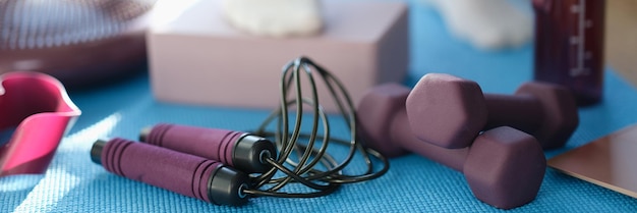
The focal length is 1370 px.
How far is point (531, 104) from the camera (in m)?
1.29
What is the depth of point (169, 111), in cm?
152.8
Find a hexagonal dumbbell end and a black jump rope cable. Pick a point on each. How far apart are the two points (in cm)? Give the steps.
Hexagonal dumbbell end: pixel (447, 110), depth ≈ 115.3 cm
Black jump rope cable: pixel (310, 147), depth ≈ 122.1 cm
Gap across the image ≈ 11.9 cm
Depth gap = 122.1 - 115.3 = 6.8 cm
Distance = sqrt(gap across the image^2 + depth gap^2) = sqrt(11.9^2 + 6.8^2) = 13.7 cm
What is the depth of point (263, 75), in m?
1.51
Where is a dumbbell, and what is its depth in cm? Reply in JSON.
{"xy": [487, 110], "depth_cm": 118.8}
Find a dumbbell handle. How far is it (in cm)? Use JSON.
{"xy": [424, 147], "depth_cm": 126.2}
